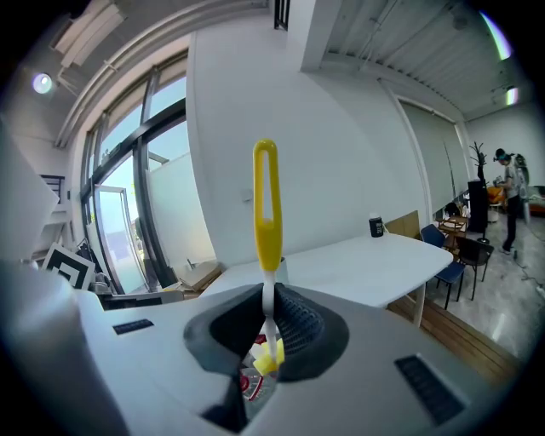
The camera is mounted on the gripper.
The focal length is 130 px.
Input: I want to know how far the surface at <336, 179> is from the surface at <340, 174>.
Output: 2.1 in
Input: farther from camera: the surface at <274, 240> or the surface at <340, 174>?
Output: the surface at <340, 174>
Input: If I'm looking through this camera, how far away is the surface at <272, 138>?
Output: 33.9 in
